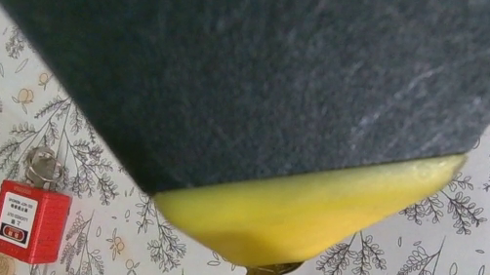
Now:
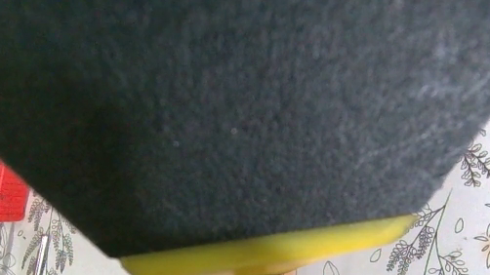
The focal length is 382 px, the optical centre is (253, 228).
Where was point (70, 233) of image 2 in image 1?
[98, 274]
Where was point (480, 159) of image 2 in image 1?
[469, 210]
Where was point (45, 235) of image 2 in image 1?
out of view
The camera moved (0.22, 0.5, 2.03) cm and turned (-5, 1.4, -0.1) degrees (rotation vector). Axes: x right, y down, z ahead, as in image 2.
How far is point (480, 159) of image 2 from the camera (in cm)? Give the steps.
Match in image 1: (469, 210)
Lens distortion: small
Corrected for the turn = (469, 210) rotated by (5, -1.4, 0.1) degrees = (459, 177)
Shift in x = 459 - 480 = -21 px
Pixels from centre = 459 - 253 = 206 px
Depth = (focal length × move right - pixels from centre × move ahead) / shift = (382 × 0.22 - 206 × 2.03) / (-21) = (84.04 - 418.18) / (-21) = -334.14 / (-21) = 15.9 cm
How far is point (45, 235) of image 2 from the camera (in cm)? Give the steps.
Match in image 1: out of view, so can't triangulate
Estimated depth ≈ 22.1 cm
